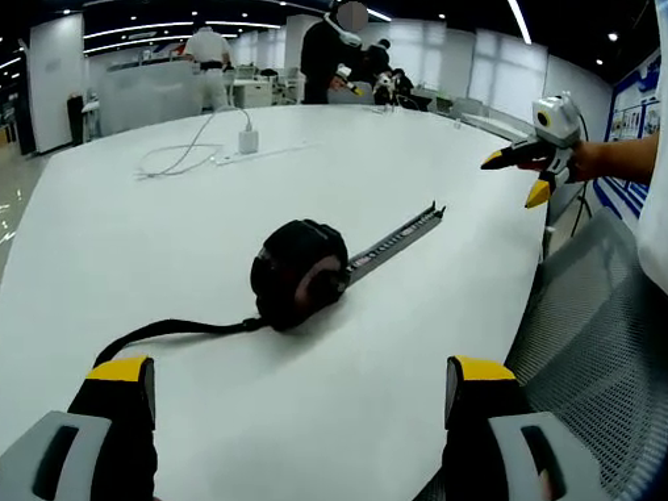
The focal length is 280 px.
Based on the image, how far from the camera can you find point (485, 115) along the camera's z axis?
13.043ft

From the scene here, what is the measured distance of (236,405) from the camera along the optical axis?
0.171m

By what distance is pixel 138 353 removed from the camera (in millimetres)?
181

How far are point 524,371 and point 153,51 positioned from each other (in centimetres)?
707.8

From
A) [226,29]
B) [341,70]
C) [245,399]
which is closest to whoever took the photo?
[245,399]

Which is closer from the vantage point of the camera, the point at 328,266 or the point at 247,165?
the point at 328,266

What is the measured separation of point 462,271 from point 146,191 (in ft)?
1.679

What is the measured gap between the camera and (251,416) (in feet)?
0.547

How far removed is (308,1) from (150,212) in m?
6.035

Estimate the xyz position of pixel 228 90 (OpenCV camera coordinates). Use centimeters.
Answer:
(-111.3, -172.2, 247.2)

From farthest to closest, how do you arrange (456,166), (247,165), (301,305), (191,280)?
(456,166) → (247,165) → (191,280) → (301,305)

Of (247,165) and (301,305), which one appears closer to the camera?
(301,305)

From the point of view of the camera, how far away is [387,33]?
497.8 cm

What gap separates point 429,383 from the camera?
0.678 ft

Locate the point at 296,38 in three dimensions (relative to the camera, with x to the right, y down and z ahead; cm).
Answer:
(-73.3, -471.2, 485.6)

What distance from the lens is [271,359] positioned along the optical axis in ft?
0.684

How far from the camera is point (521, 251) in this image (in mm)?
392

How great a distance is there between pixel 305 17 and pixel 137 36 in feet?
12.690

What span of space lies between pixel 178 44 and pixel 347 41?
569.9 centimetres

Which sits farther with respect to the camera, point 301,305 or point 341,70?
point 341,70

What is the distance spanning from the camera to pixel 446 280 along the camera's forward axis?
0.315 meters

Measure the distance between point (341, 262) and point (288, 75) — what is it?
5.729m

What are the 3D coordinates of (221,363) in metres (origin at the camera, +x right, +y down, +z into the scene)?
(-0.087, 0.092, 0.196)
